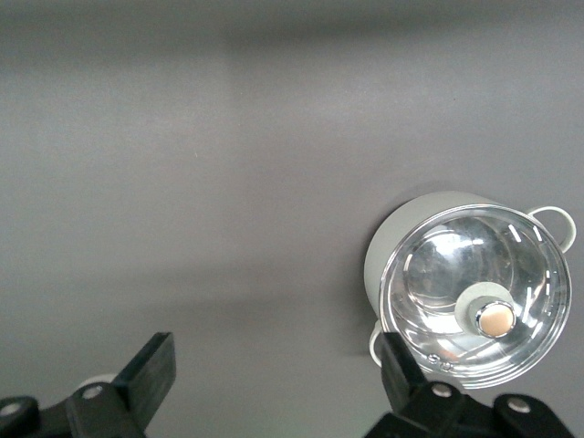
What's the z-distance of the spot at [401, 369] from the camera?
about 11.9 centimeters
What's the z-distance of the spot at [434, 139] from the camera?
about 53.9 centimeters
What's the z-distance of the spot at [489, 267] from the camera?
about 53.1 centimeters
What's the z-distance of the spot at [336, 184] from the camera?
about 55.7 centimeters
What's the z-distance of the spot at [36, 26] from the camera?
about 52.8 centimeters
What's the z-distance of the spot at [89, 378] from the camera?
about 63.3 centimeters
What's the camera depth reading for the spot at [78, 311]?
about 60.9 centimeters
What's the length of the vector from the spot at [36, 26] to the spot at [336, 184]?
about 51.2 centimeters
